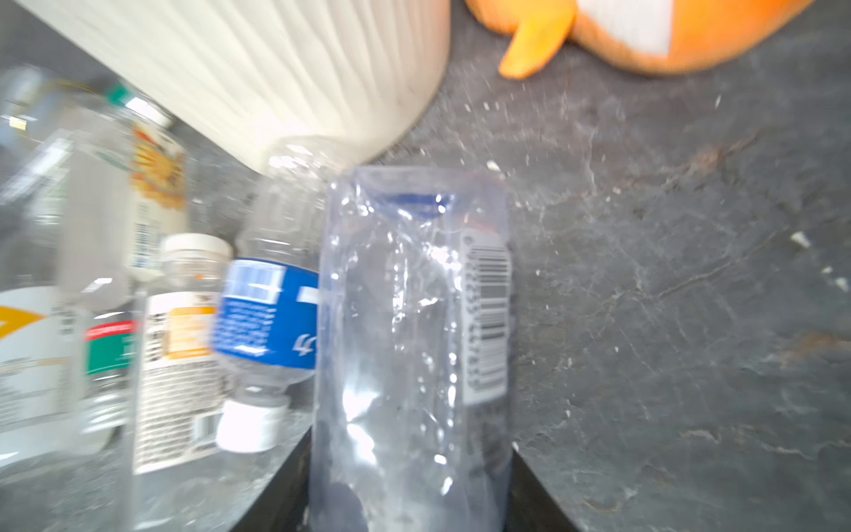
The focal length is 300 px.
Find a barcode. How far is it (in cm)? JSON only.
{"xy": [255, 278], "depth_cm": 15.0}
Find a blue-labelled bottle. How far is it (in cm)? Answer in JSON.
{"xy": [264, 337], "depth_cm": 14.4}
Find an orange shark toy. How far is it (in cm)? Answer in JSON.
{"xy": [648, 36], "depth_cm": 14.8}
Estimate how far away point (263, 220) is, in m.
0.16
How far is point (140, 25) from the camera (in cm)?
11.7
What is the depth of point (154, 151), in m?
0.23
